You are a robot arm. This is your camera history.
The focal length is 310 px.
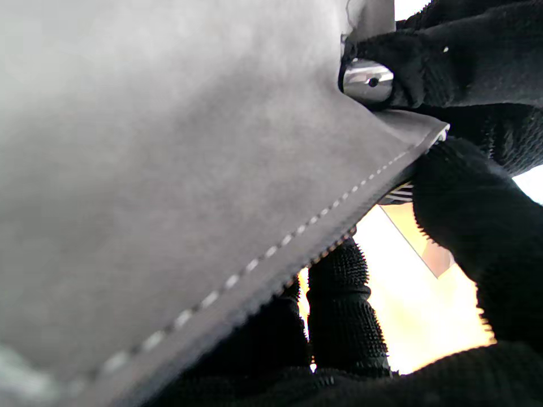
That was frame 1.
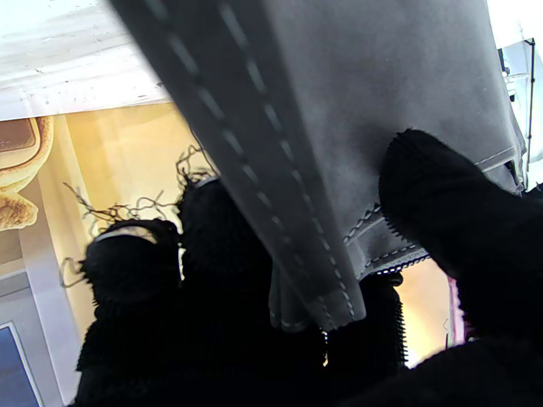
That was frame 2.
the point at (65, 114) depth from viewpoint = 45.4 centimeters.
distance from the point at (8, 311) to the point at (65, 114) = 27.7 centimeters.
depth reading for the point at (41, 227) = 41.5 centimeters.
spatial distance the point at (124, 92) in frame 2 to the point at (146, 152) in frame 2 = 10.7 centimeters.
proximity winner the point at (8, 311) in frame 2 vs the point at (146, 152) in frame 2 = The point at (8, 311) in frame 2.
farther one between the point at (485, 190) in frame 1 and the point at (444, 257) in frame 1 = The point at (444, 257) in frame 1.
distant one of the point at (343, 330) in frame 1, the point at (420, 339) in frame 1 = The point at (420, 339) in frame 1.
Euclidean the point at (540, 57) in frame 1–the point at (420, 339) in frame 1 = 59.4 centimeters.
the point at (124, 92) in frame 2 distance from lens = 41.8 centimeters.
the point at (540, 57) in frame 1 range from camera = 8.1 centimeters.
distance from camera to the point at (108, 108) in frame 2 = 48.1 centimeters.
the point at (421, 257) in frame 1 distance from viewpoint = 66.9 centimeters.
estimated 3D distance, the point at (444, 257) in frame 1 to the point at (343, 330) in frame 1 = 71.7 centimeters.
